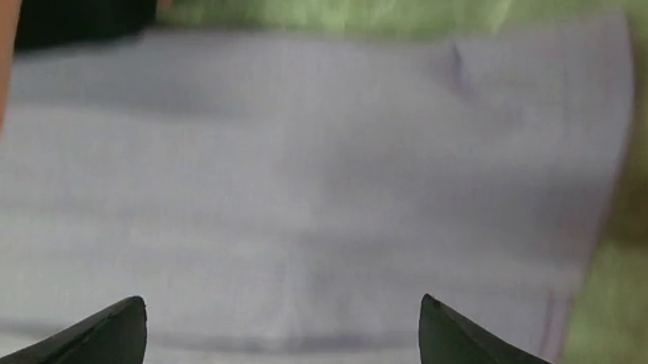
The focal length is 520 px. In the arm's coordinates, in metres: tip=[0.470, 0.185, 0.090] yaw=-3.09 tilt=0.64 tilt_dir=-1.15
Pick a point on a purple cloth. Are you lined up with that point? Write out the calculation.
Purple cloth: pixel (302, 170)
Where the gripper would land if it went straight down: (334, 240)
Offset right in the picture ≈ -0.015 m
Offset up in the picture ≈ 0.029 m
Picture right, in the arm's axes = (cos(yaw), sin(yaw)) = (cos(-3.09), sin(-3.09)) = (-0.999, -0.052)
Picture up, in the arm's axes = (-sin(yaw), cos(yaw)) = (0.052, -0.999)
Move = offset right * picture right + offset up * picture up = -0.015 * (-0.999, -0.052) + 0.029 * (0.052, -0.999) = (0.016, -0.028) m
New position = tip + move = (0.470, 0.185) + (0.016, -0.028) = (0.486, 0.157) m
Distance to move = sqrt(0.016^2 + (-0.028)^2) = 0.032 m
Lined up (within 0.02 m)? 0.032 >= 0.02, so no
